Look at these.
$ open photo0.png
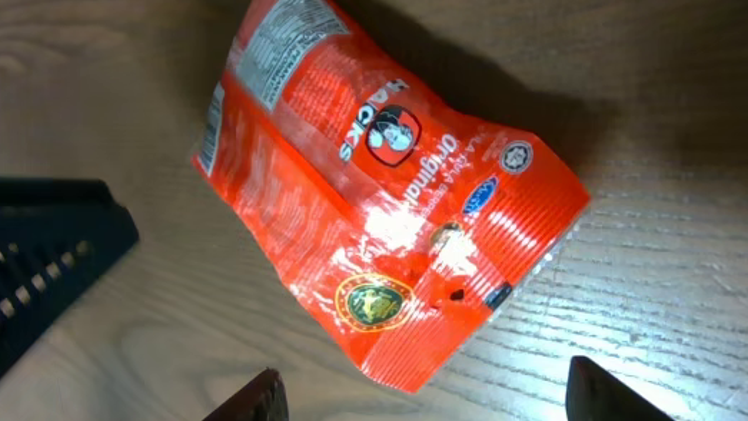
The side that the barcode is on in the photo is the left.
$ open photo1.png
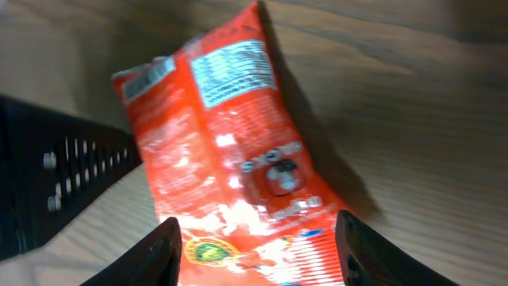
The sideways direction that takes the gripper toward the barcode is left.
